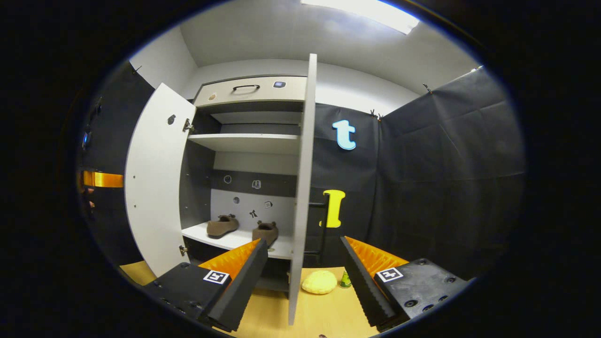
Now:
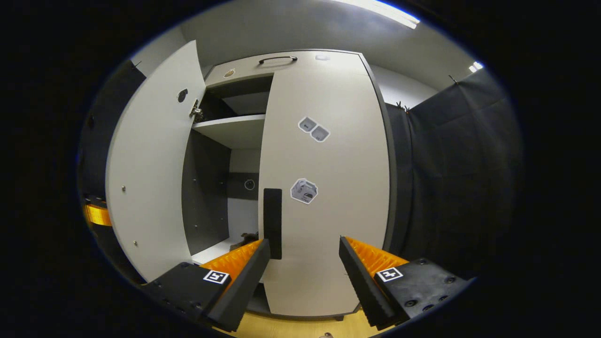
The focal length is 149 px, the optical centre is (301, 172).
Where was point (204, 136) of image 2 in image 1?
[195, 143]
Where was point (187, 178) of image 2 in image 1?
[182, 174]
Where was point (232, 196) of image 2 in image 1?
[214, 188]
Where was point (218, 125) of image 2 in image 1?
[204, 137]
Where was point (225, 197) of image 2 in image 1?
[209, 188]
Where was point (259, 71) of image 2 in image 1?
[232, 98]
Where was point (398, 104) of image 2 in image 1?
[371, 112]
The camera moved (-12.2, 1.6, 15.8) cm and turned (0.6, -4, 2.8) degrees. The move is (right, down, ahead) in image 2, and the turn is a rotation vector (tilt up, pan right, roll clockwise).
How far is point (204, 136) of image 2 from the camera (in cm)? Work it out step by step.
In image 1: (195, 143)
Lens distortion: too large to triangulate
Depth by eye ≈ 41.5 cm
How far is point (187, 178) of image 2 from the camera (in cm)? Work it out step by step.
In image 1: (182, 174)
Lens distortion: too large to triangulate
Depth by eye ≈ 34.4 cm
